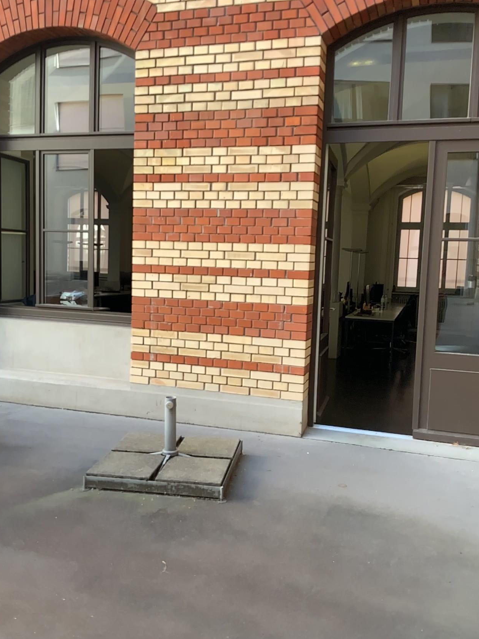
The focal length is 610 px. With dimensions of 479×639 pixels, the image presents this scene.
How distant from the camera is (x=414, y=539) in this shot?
317cm

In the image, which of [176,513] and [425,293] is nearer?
[176,513]

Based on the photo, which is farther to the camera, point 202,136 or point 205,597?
point 202,136

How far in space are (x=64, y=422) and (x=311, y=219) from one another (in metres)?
2.57

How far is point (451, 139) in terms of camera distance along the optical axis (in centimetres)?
467

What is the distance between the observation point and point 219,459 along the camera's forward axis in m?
4.04

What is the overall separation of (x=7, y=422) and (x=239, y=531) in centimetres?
247

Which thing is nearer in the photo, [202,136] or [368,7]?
[368,7]

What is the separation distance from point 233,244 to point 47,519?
260cm

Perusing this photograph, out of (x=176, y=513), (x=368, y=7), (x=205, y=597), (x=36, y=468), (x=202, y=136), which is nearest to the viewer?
(x=205, y=597)

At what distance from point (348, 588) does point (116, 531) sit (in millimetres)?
1201

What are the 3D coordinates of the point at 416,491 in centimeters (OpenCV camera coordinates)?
(111, 107, 383)

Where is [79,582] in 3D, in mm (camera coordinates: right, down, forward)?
(-696, 1143, 2636)

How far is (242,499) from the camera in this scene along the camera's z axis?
360 centimetres

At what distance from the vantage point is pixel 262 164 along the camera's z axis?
483cm

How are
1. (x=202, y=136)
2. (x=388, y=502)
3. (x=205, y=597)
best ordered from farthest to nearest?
(x=202, y=136), (x=388, y=502), (x=205, y=597)

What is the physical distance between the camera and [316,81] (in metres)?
4.66

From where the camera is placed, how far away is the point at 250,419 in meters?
4.93

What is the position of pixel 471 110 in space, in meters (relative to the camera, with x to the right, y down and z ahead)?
(1.74, -1.57, 4.58)

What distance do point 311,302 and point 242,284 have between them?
1.89 feet

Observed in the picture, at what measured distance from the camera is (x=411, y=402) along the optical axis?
4965 mm

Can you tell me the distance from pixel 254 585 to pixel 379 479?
1581mm

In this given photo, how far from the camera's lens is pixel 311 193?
4.77 meters
